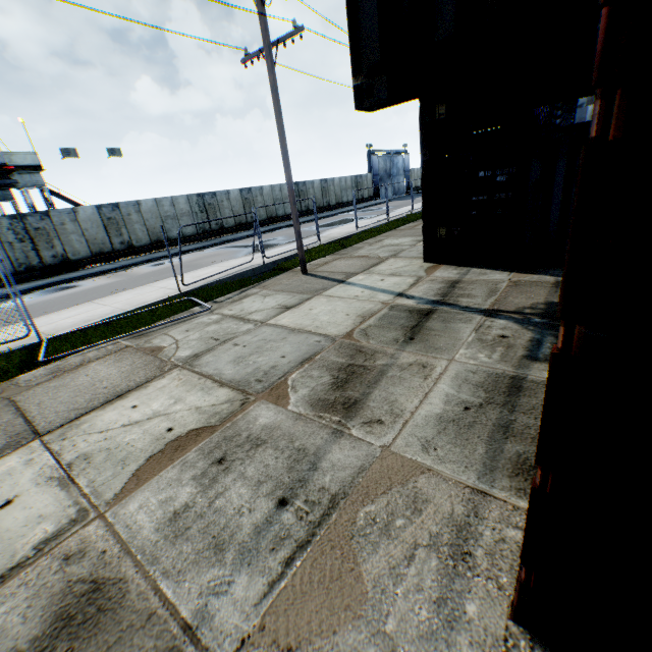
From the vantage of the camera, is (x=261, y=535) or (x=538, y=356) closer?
(x=261, y=535)

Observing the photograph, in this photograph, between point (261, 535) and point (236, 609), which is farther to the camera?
point (261, 535)

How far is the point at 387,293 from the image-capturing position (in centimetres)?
774

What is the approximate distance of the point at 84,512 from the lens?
3.08m

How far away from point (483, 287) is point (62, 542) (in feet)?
25.4

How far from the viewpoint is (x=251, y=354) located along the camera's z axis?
575 cm

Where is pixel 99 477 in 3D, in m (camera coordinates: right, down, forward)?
(-2.42, 1.62, 3.48)

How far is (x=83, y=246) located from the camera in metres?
19.5

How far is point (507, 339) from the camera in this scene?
4984 mm

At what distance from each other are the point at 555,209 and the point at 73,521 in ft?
32.8

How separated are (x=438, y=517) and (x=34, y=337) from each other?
10.2m

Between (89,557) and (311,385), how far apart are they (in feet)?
9.11

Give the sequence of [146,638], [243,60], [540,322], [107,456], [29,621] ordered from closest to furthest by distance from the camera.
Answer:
[146,638], [29,621], [107,456], [540,322], [243,60]

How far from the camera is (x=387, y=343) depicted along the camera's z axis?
5.40 m

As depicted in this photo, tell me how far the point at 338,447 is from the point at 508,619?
5.95 feet

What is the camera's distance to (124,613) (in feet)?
7.39

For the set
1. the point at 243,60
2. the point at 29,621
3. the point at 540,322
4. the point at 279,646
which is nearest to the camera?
the point at 279,646

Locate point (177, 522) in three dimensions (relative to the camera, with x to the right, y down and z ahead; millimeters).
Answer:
(-1298, 1718, 2855)

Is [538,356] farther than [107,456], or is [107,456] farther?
[538,356]

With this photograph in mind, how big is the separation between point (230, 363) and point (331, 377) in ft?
6.23

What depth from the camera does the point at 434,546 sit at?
7.81ft

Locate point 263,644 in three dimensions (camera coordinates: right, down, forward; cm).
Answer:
(-38, 195, 200)

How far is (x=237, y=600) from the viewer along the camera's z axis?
2.23 m
